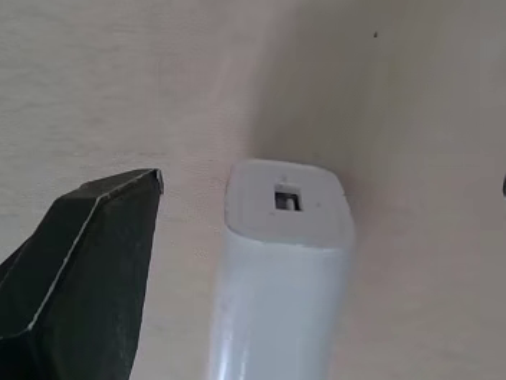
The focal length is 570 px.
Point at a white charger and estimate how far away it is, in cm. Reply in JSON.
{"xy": [285, 264], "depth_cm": 10.5}
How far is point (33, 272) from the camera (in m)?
0.065
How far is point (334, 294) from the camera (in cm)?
11.2
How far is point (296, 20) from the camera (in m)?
0.125
